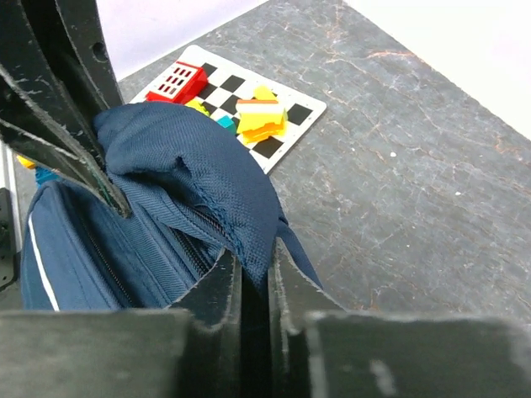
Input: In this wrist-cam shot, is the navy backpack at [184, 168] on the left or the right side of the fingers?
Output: left
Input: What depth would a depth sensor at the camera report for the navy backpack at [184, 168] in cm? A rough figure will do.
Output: around 14 centimeters
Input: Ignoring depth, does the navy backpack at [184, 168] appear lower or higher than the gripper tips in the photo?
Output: higher
